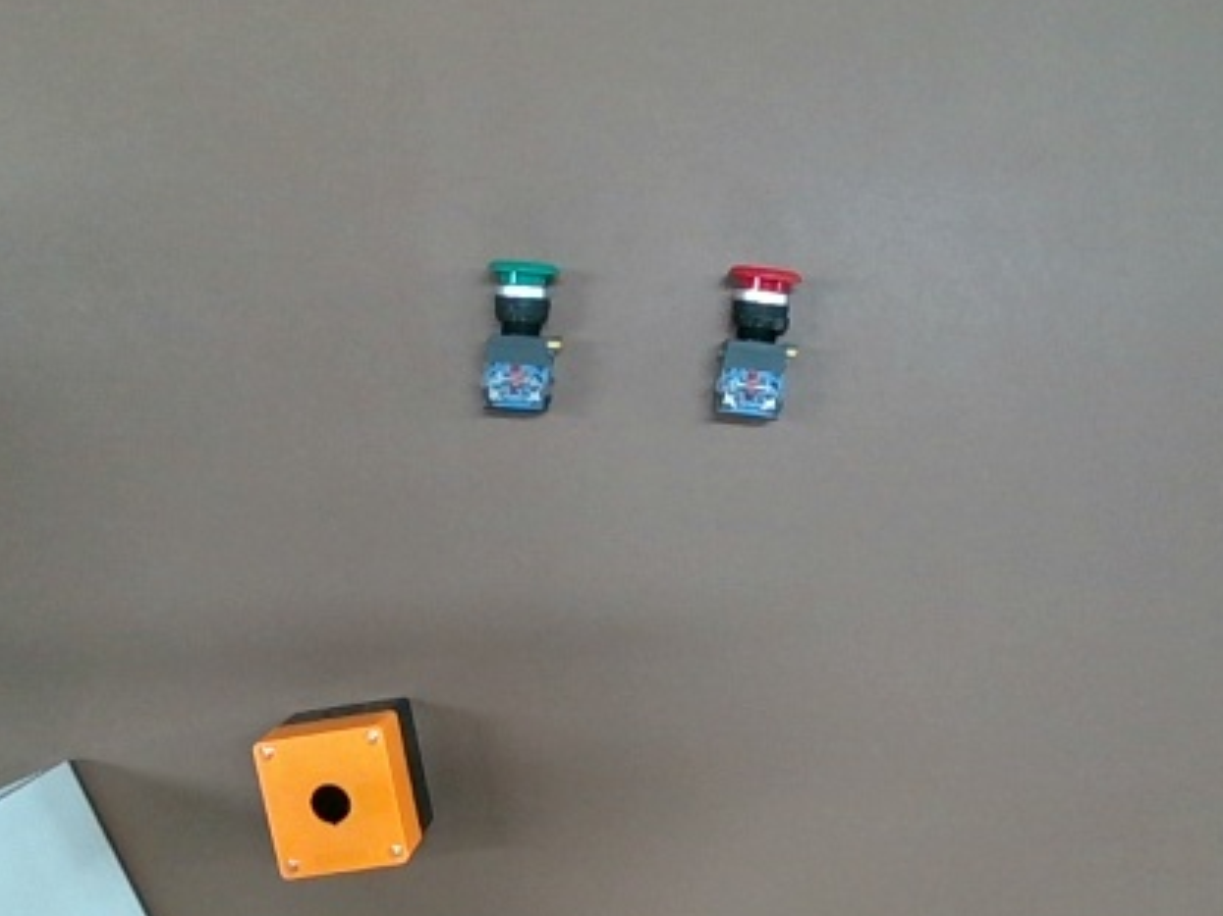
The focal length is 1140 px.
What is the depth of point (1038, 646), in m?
0.637
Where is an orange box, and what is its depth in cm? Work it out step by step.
Location: (340, 770)
Endpoints: (328, 711), (359, 870)
Size in the image = sqrt((359 - 328)^2 + (870 - 711)^2) = 162 px
Actual size: about 8.8 cm
Depth = focal length * actual size / size in the image = 1140 * 8.8 / 162 = 61.9 cm
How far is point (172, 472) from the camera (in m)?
0.649
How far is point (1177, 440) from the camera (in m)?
0.616
